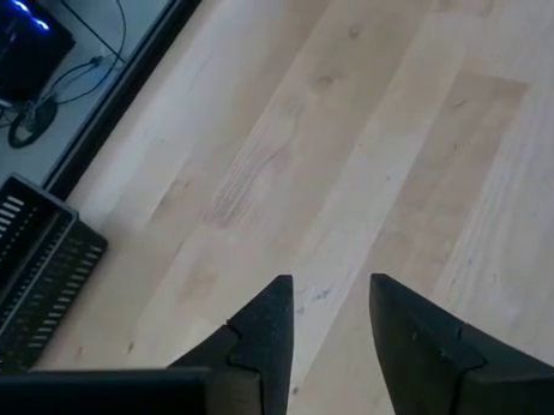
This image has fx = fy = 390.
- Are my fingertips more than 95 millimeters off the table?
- yes
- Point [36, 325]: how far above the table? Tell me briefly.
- Its height is 25 millimeters.
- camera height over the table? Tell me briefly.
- It's 251 millimeters up.
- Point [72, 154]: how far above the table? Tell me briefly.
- Its height is 16 millimeters.
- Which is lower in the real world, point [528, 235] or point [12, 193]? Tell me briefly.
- It's point [528, 235].
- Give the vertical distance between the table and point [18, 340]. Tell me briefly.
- It's 32 millimeters up.
